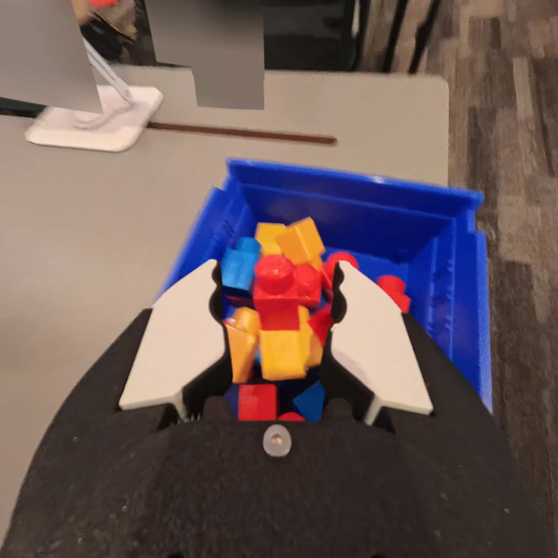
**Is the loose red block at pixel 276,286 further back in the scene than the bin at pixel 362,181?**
No.

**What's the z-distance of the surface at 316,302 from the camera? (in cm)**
Approximately 21.1 cm.

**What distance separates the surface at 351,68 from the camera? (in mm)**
Approximately 951 mm.

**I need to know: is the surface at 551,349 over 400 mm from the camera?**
Yes.

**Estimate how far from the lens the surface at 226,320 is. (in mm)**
Approximately 209 mm.

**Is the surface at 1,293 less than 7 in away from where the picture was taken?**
No.

